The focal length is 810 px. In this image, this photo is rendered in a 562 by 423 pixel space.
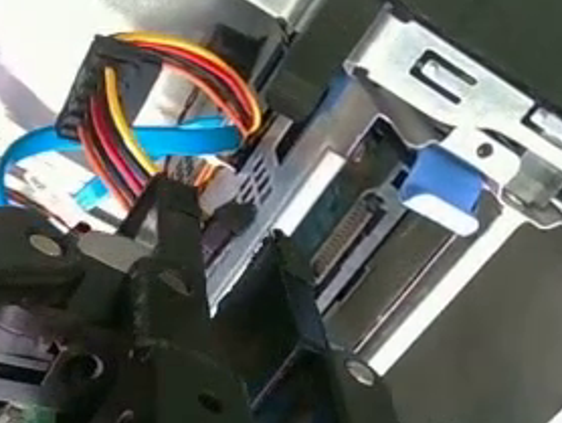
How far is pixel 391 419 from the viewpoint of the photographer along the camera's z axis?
4.57 inches

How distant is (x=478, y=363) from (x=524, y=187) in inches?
3.73

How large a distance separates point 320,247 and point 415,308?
0.027 m

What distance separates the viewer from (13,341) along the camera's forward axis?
0.343 ft

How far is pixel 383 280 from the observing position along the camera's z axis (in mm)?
190

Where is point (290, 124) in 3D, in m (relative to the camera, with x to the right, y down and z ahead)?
(0.002, -0.023, 0.219)

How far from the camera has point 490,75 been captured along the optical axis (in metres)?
0.153

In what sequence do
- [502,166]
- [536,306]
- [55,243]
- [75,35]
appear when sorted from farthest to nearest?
[75,35]
[536,306]
[502,166]
[55,243]

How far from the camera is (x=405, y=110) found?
0.177 metres

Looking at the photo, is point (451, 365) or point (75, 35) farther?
point (75, 35)

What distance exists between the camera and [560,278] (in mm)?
245

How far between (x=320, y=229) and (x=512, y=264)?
107mm

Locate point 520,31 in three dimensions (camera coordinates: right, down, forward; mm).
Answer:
(40, -30, 145)

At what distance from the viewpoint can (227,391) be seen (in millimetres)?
92

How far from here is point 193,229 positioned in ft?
0.445

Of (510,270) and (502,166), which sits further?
(510,270)

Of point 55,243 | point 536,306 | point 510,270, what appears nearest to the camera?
point 55,243

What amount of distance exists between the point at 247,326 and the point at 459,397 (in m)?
0.141

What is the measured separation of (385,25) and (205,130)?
8.8 cm

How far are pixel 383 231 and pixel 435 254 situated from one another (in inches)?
0.57

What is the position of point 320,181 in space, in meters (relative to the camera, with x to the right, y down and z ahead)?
(0.008, -0.006, 0.182)

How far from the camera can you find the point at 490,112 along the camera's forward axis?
157mm

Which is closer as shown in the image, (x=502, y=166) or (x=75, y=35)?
(x=502, y=166)
